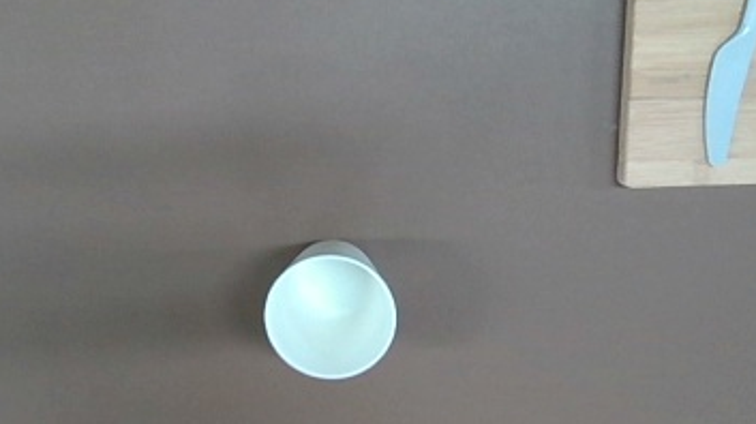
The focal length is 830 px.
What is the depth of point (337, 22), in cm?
50.3
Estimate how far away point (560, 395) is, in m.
0.577
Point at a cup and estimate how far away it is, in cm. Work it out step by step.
Position in the image: (328, 307)
Endpoints: (286, 360), (375, 271)
Span in pixels = √((375 - 286)² + (360 - 271)²) = 126 px
Physical span ≈ 8.1 cm
Distance from the camera = focal length × physical span / span in pixels = 830 × 8.1 / 126 = 53.4 cm
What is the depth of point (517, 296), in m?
0.555
